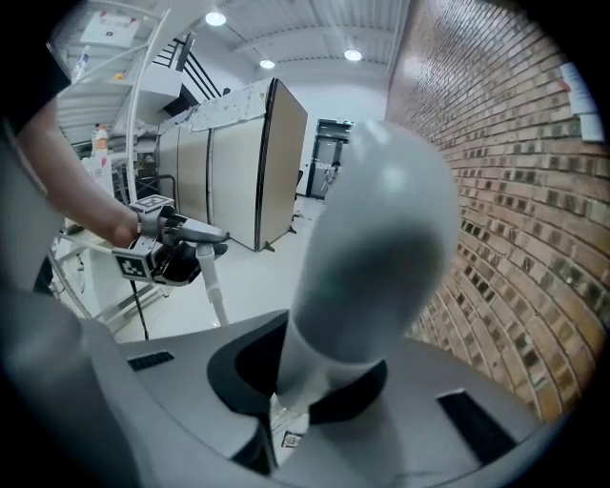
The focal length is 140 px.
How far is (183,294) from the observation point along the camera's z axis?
0.889 metres

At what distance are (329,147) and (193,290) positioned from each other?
584.7 centimetres

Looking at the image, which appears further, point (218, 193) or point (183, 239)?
point (218, 193)

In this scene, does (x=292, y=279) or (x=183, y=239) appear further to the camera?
(x=292, y=279)

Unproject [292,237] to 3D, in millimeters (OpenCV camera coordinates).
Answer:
(-134, -53, 2077)

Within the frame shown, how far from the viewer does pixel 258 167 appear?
1.199m

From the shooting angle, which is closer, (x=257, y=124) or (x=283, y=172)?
(x=257, y=124)

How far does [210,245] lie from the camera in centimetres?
22.3

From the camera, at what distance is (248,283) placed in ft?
3.792

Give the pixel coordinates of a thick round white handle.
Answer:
[367, 256]

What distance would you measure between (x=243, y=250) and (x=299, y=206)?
2.631m

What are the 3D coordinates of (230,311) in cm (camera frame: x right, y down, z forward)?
(-49.5, 48.6, 88.7)

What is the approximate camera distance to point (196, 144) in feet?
4.658

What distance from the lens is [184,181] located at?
69.26 inches

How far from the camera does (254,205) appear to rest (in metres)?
1.367

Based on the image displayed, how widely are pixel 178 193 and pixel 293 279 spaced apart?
238.1 cm

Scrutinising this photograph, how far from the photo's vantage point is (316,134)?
15.647 feet

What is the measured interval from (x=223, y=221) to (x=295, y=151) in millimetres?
1285
